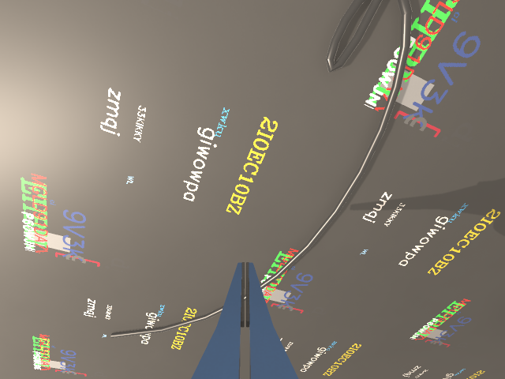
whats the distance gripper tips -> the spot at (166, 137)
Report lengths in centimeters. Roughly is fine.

8cm, roughly.

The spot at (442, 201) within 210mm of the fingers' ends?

Yes.

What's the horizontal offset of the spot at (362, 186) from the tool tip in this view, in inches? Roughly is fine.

Estimate: 3in right.

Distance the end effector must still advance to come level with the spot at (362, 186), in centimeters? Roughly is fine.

About 5cm, forward only.

